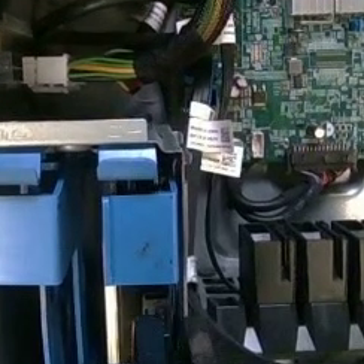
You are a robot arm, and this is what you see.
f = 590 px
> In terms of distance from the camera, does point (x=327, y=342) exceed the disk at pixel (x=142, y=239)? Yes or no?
yes
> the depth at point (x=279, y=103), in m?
0.304 m
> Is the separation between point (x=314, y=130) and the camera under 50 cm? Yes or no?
yes
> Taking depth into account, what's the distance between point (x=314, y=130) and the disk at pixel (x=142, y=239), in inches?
6.4 in
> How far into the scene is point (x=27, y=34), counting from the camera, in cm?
21.9 cm
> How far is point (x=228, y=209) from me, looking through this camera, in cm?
31.5 cm
